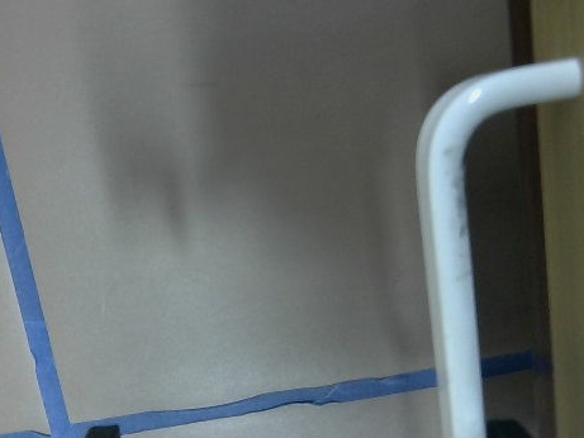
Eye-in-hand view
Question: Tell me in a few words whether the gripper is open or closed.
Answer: It is open.

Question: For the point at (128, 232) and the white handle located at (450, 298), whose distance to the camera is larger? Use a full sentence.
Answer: Of the two, the point at (128, 232) and the white handle located at (450, 298), the farther is the point at (128, 232).

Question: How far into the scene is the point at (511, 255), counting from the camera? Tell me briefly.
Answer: The camera depth at the point at (511, 255) is 287 mm.

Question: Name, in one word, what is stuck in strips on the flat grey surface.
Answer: Tape

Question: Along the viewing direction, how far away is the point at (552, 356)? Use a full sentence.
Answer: The camera sees the point at (552, 356) at a depth of 158 mm.

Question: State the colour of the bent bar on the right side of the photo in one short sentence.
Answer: The bent bar is white.

